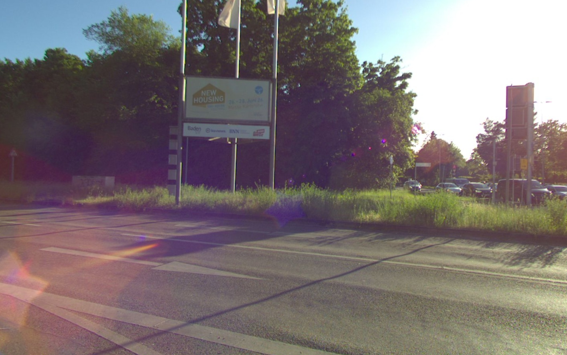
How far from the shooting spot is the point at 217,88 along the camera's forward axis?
14.2 m

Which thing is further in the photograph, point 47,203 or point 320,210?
point 47,203

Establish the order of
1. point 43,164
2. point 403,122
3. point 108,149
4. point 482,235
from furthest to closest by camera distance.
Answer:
point 43,164 > point 108,149 > point 403,122 > point 482,235

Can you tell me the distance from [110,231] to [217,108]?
594 centimetres

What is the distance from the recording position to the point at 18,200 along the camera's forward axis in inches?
696

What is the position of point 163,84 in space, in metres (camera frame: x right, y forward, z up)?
(-11.52, 39.44, 8.78)

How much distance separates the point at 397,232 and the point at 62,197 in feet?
42.0

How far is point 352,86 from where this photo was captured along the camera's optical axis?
30.2 meters

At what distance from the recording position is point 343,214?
36.7ft

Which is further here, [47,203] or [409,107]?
[409,107]

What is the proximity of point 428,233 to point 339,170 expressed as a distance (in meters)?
23.1

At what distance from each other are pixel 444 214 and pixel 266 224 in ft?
15.2

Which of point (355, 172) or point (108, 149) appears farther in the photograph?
point (108, 149)

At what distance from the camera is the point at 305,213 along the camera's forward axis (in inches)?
447

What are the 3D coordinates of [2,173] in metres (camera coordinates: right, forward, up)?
(-31.65, 47.99, 0.51)

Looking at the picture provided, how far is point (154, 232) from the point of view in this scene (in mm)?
9904

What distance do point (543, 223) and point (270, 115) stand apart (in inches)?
362

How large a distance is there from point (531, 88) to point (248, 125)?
19026 mm

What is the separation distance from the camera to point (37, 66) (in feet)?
181

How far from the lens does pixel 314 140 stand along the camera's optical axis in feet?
107

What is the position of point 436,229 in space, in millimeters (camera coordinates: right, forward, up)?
(3643, 9307, -1193)

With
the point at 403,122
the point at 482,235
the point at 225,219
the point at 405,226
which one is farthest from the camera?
the point at 403,122

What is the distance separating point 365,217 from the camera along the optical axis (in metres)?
10.5
